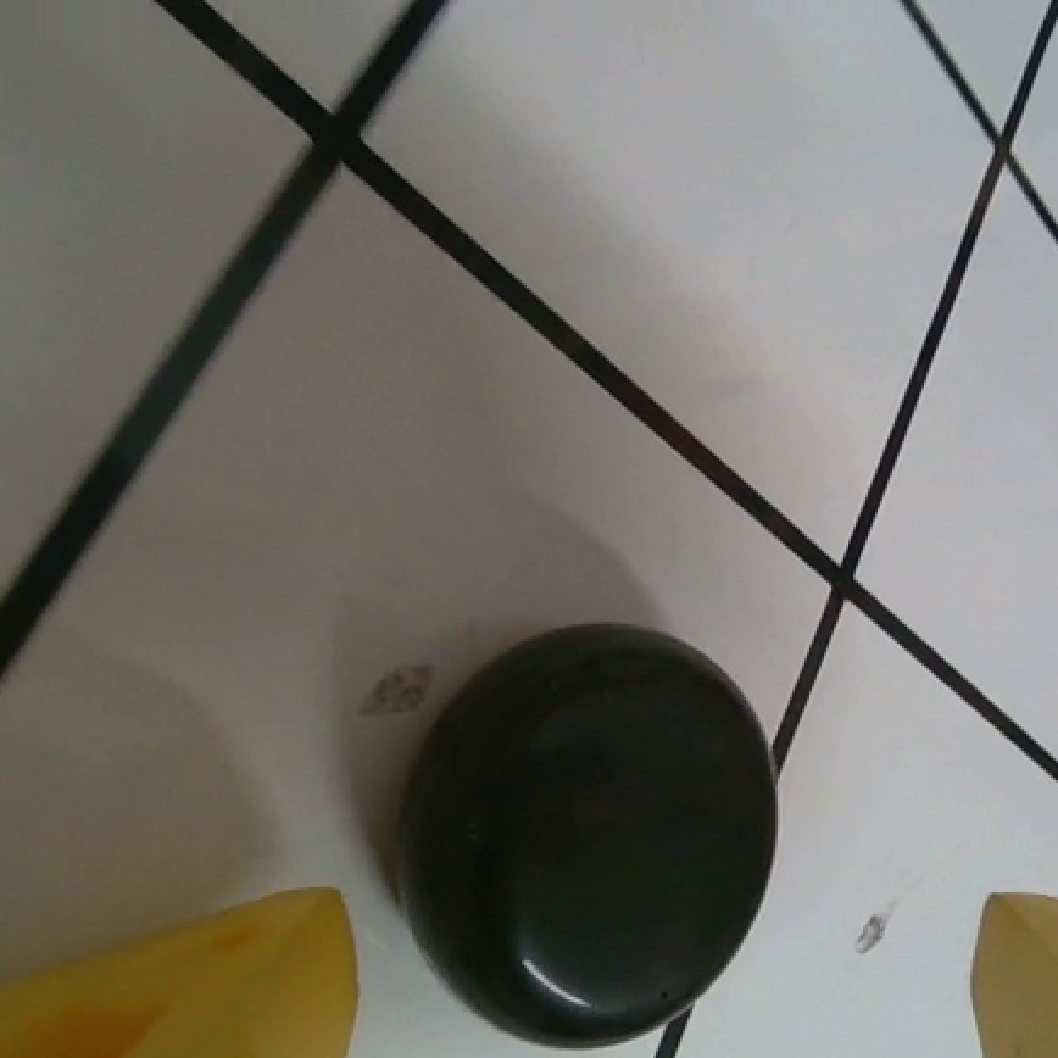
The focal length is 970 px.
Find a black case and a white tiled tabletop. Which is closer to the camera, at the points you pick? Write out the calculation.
Black case: at (588, 827), depth ≈ 10.9 cm
White tiled tabletop: at (678, 223), depth ≈ 13.9 cm
Depths: 10.9 < 13.9
Answer: black case
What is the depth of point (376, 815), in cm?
11.0
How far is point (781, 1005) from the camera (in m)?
0.153
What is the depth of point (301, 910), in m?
0.087
